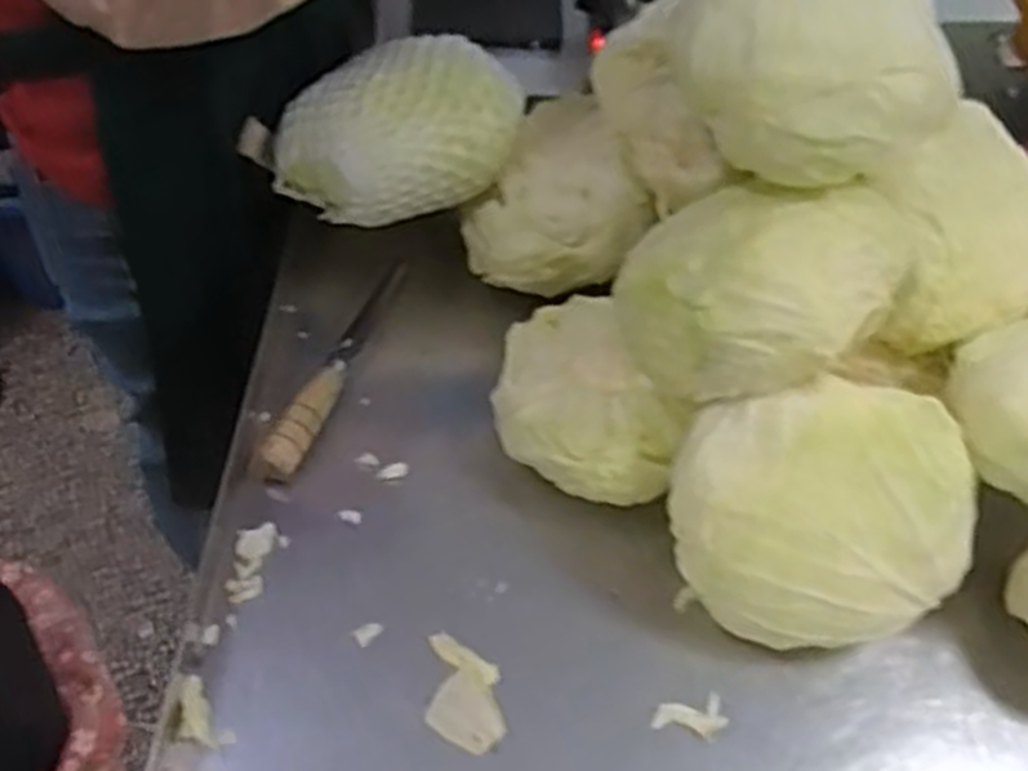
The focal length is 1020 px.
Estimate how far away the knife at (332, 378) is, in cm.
68.8
